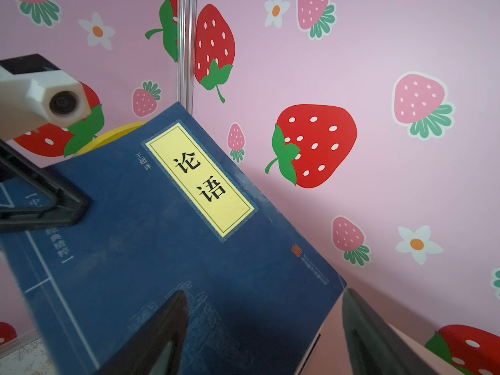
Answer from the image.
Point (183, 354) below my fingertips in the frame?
Yes.
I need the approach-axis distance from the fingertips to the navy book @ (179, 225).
53 mm forward.
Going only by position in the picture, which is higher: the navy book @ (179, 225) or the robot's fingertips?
The navy book @ (179, 225).
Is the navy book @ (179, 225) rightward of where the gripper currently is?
No
